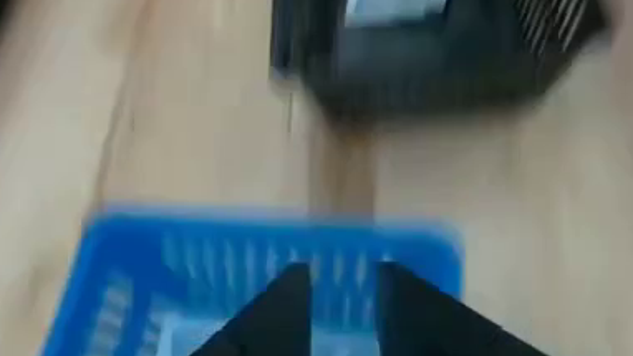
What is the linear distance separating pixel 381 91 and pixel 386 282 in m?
0.12

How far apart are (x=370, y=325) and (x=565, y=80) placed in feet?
0.45

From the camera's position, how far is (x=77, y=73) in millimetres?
292

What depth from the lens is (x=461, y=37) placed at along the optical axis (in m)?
0.25

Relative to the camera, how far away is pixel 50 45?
1.012 ft

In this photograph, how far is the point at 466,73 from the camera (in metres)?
0.19

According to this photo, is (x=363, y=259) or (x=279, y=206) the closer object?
(x=363, y=259)

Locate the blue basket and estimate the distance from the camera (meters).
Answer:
[259, 232], 0.157 meters

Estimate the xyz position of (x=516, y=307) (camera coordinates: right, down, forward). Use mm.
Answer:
(70, 46, 190)

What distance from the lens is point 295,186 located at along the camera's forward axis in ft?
0.76

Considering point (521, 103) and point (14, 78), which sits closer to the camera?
point (521, 103)

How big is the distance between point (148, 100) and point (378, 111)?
0.403ft

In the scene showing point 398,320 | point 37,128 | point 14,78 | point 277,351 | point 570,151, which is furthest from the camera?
point 14,78

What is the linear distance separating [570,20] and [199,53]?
0.18 metres

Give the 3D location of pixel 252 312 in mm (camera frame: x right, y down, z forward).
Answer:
(-10, 20, 80)

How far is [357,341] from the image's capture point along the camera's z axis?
181mm

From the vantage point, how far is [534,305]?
0.622 feet

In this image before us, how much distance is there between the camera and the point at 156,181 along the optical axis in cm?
24.7
